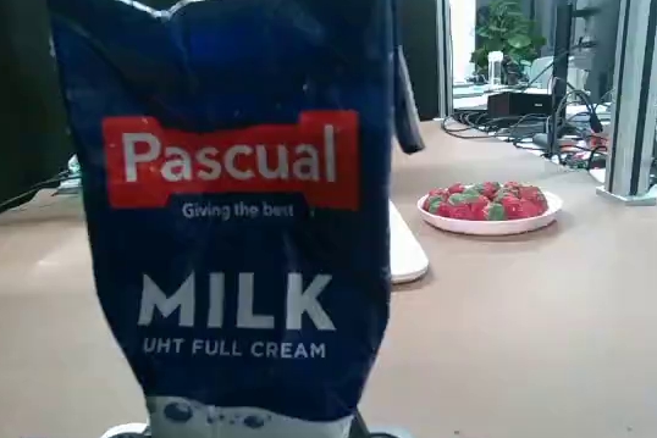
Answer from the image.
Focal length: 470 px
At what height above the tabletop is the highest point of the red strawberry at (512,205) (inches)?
~1.2 inches.
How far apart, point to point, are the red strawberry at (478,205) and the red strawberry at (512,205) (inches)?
~1.6 inches.
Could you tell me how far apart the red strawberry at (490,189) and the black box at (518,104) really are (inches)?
~31.1 inches.
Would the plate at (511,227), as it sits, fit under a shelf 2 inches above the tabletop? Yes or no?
Yes.
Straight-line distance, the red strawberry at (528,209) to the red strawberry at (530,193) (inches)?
~2.1 inches.
